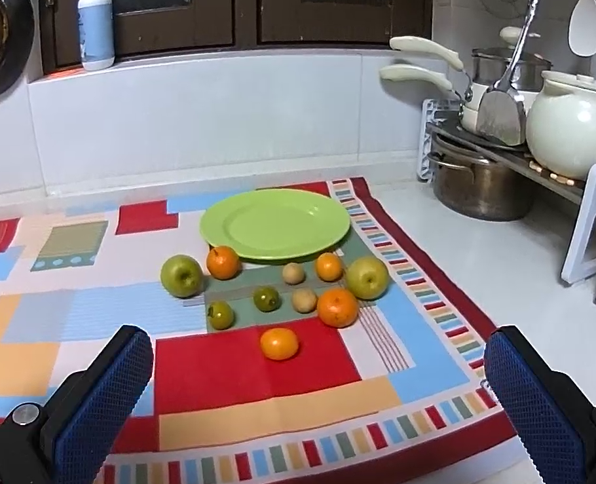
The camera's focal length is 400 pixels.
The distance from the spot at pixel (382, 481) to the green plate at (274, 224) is 419 millimeters.
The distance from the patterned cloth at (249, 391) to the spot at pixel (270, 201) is 383 millimeters.
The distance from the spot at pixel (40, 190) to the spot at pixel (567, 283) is 864 millimeters.
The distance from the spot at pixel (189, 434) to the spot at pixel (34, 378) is 181 millimeters.
